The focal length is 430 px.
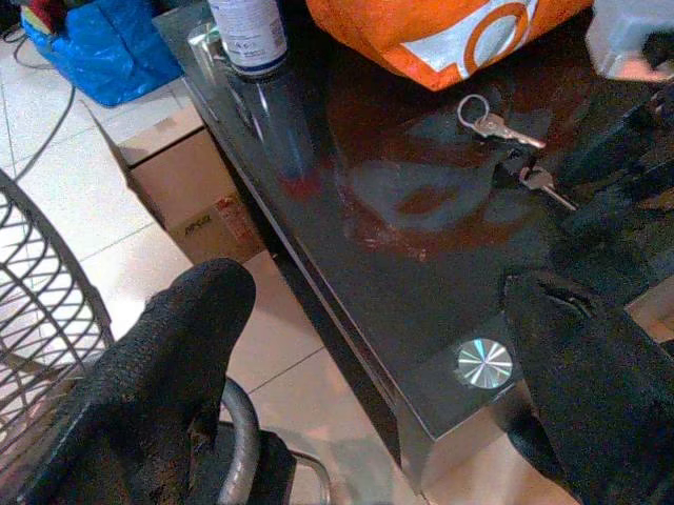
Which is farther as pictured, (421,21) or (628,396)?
(421,21)

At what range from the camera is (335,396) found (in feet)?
2.653

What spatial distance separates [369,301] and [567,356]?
0.631 feet

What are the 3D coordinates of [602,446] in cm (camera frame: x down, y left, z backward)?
(3.0, -4.1, -6.5)

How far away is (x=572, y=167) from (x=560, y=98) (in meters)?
0.076

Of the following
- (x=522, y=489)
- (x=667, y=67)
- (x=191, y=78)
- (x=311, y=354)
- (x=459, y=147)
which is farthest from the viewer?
(x=311, y=354)

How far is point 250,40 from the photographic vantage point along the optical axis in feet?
1.229

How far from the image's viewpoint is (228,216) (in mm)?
883

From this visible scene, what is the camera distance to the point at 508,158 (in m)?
0.299

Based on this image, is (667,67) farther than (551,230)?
No

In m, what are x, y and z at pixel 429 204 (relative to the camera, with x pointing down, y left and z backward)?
(-0.035, -0.062, -0.293)

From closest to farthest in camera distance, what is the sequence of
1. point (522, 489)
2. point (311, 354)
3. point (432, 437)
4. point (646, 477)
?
1. point (646, 477)
2. point (432, 437)
3. point (522, 489)
4. point (311, 354)

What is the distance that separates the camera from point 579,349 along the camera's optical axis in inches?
2.86

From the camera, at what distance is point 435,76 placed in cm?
33.3

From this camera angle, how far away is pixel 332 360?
2.761ft

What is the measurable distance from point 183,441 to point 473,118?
315 mm

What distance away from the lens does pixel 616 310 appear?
0.075 meters

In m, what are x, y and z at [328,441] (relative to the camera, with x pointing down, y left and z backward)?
(0.337, 0.021, -0.768)

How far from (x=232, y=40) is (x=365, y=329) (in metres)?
0.289

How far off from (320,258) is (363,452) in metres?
0.580

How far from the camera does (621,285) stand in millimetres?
237

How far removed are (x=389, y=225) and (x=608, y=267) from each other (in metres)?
0.134

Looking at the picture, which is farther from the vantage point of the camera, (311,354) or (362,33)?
(311,354)
